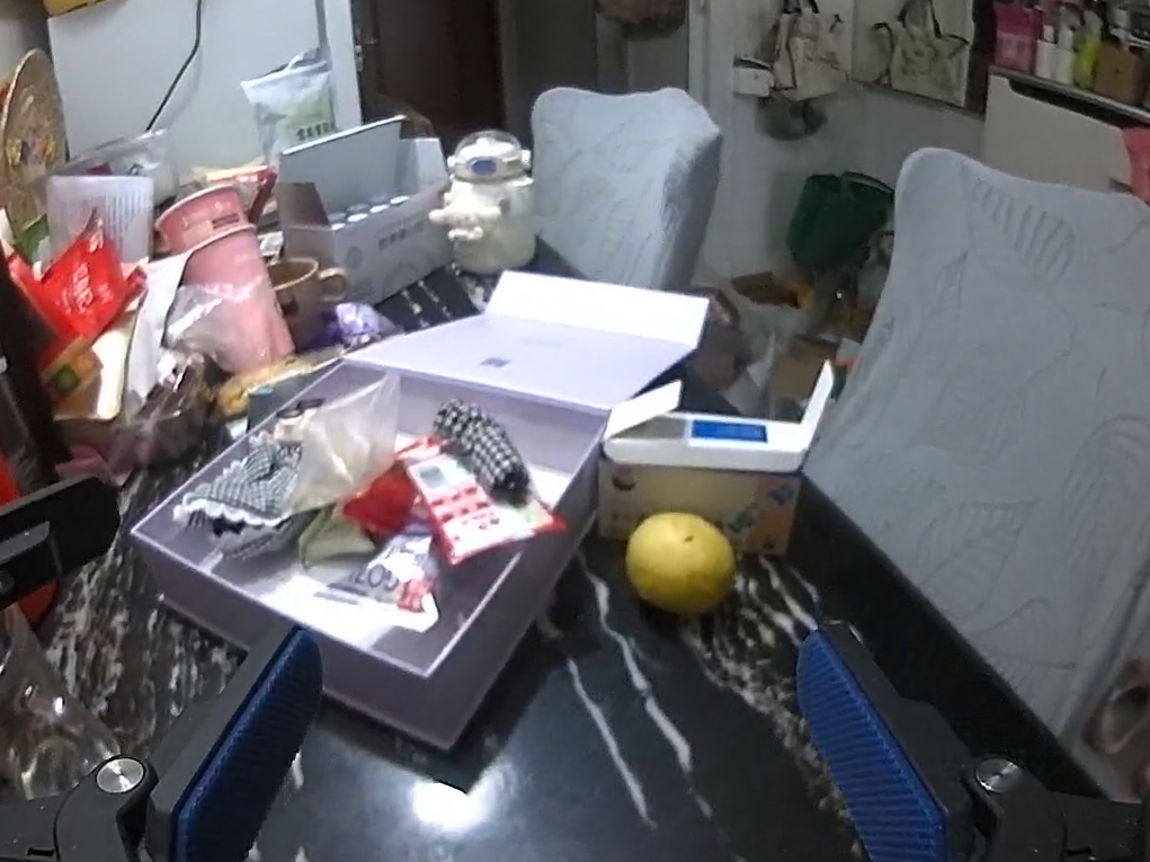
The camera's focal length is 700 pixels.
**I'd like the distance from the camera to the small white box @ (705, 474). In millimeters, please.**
about 383 millimeters

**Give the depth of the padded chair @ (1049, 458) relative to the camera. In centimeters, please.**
about 48.1 centimeters

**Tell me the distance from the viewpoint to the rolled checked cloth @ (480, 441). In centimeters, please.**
about 37.6 centimeters

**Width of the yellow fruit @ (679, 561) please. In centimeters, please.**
about 6.0 centimeters

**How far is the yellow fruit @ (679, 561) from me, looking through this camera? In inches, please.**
about 13.5 inches

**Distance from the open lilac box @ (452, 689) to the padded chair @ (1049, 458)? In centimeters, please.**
about 50.6 centimeters

